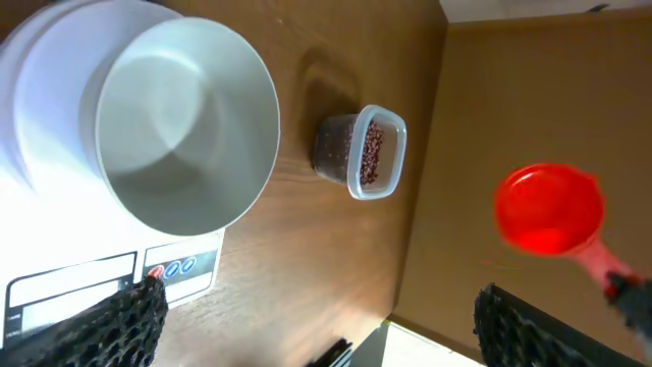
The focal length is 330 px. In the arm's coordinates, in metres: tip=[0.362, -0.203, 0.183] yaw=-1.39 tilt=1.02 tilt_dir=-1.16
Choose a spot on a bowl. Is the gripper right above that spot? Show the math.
Bowl: pixel (188, 118)
Spot straight below the gripper: (71, 203)
Error right in the picture ≈ 0.072 m
Error up in the picture ≈ 0.042 m
Picture right, in the arm's axes = (cos(yaw), sin(yaw)) = (cos(-1.39), sin(-1.39)) = (0.180, -0.984)
Picture up, in the arm's axes = (-sin(yaw), cos(yaw)) = (0.984, 0.180)
Move = error right × picture right + error up × picture up = 0.072 × (0.180, -0.984) + 0.042 × (0.984, 0.180) = (0.054, -0.063) m
Target = tip + move = (0.362, -0.203) + (0.054, -0.063) = (0.416, -0.266) m
Length of the move = √(0.054² + (-0.063)²) = 0.083 m
Lined up (within 0.02 m)? 0.083 ≥ 0.02, so no
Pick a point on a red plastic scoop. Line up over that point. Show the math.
Red plastic scoop: pixel (548, 200)
Spot straight below the gripper: (71, 203)
Error right in the picture ≈ 0.167 m
Error up in the picture ≈ -0.004 m
Picture right, in the arm's axes = (cos(yaw), sin(yaw)) = (cos(-1.39), sin(-1.39)) = (0.180, -0.984)
Picture up, in the arm's axes = (-sin(yaw), cos(yaw)) = (0.984, 0.180)
Move = error right × picture right + error up × picture up = 0.167 × (0.180, -0.984) + (-0.004) × (0.984, 0.180) = (0.026, -0.165) m
Target = tip + move = (0.362, -0.203) + (0.026, -0.165) = (0.388, -0.368) m
Length of the move = √(0.026² + (-0.165)²) = 0.167 m
Already lined up (within 0.02 m)? 0.167 ≥ 0.02, so no
